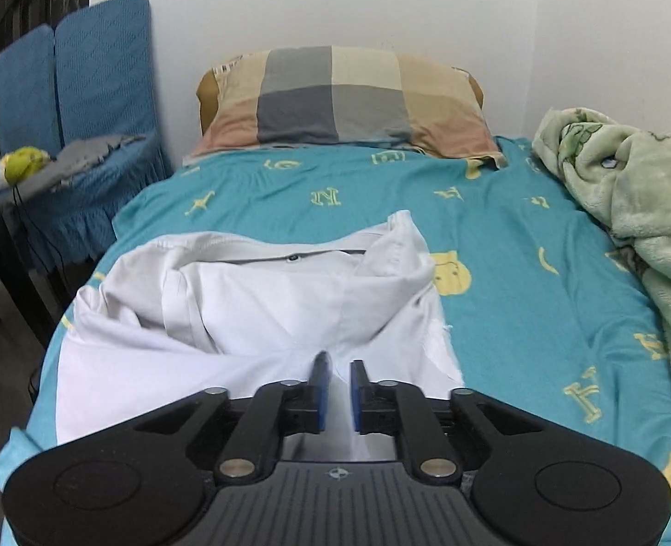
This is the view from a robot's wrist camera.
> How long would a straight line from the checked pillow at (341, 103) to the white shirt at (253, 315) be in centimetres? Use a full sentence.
A string stretched from the checked pillow at (341, 103) to the white shirt at (253, 315) would measure 64.3 centimeters.
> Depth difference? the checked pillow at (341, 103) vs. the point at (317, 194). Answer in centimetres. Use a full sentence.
Seen from the camera, the checked pillow at (341, 103) lies further off than the point at (317, 194) by about 23.3 centimeters.
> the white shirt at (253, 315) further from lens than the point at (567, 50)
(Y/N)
N.
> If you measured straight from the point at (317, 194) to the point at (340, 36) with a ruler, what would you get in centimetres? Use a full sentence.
The 3D distance between the point at (317, 194) and the point at (340, 36) comes to 74.1 centimeters.
